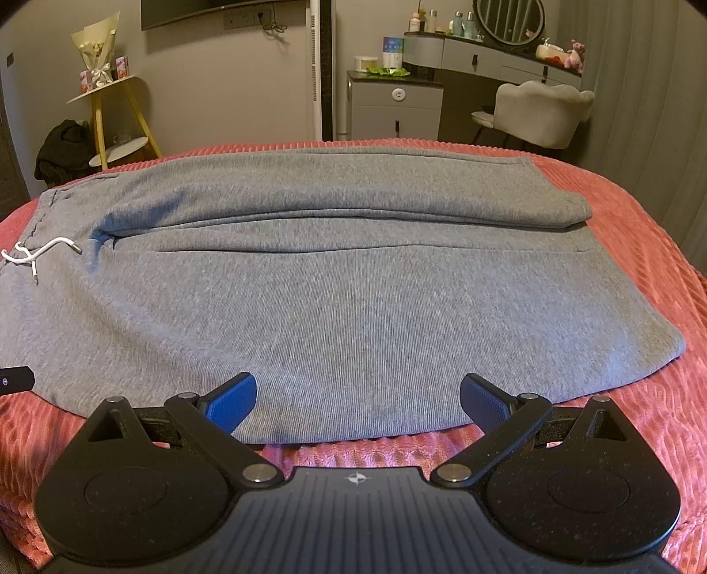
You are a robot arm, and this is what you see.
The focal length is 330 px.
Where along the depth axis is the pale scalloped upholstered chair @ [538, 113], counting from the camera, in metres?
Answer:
1.226 m
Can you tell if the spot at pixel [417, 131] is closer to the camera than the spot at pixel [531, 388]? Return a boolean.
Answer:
false
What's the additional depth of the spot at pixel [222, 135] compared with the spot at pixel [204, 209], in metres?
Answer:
1.524 m
